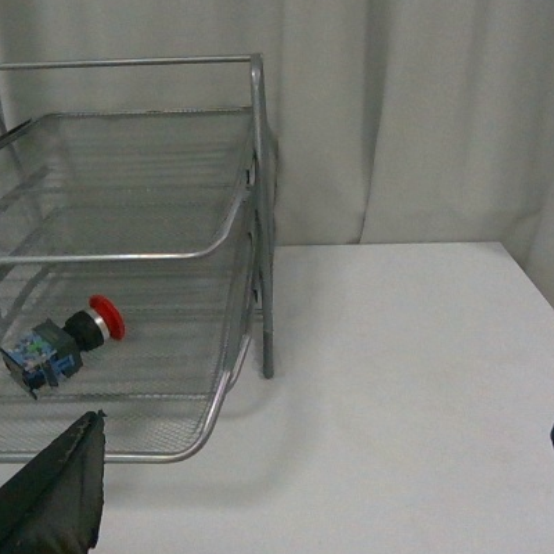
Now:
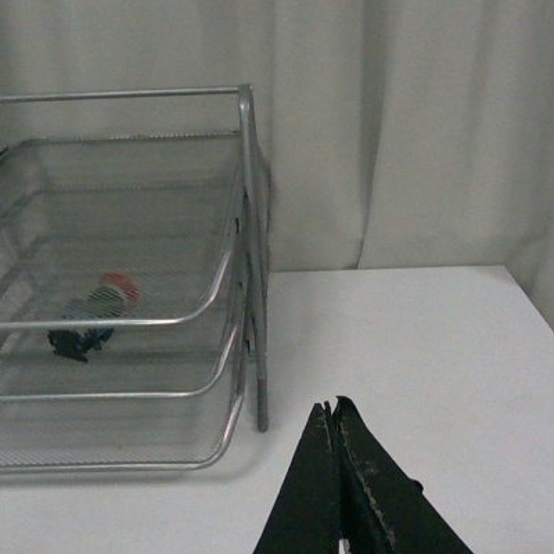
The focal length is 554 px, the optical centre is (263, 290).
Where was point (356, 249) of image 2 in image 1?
[358, 225]
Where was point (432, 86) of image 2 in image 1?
[431, 65]
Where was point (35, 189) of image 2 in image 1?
[55, 159]
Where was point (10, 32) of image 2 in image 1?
[37, 10]
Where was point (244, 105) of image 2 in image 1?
[255, 73]
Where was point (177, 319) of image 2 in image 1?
[192, 254]
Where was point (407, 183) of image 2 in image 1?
[407, 159]
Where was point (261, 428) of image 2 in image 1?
[266, 375]
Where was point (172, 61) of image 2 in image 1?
[187, 38]
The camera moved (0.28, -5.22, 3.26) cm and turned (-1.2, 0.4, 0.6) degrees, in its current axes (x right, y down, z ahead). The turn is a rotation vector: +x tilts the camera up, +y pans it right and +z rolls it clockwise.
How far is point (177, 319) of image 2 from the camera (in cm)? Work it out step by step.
Same point in image 1: (192, 254)
Lens distortion: small
Corrected for the turn = (192, 254) rotated by (1.2, -0.4, -0.6) degrees = (188, 243)
Parallax in y = 243 - 319 = -76 px
Pixels from centre = 243 - 290 = -47 px
Depth = (focal length × move down - pixels from centre × move ahead) / parallax = (554 × (-5.22) - (-47) × 3.26) / (-76) = (-2891.88 - (-153.22)) / (-76) = -2738.66 / (-76) = 36.0 cm
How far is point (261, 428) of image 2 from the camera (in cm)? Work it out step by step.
Same point in image 1: (266, 375)
Lens distortion: small
Corrected for the turn = (266, 375) rotated by (1.2, -0.4, -0.6) degrees = (263, 363)
Parallax in y = 363 - 428 = -65 px
Pixels from centre = 363 - 290 = 73 px
Depth = (focal length × move down - pixels from centre × move ahead) / parallax = (554 × (-5.22) - 73 × 3.26) / (-65) = (-2891.88 - 237.98) / (-65) = -3129.86 / (-65) = 48.2 cm
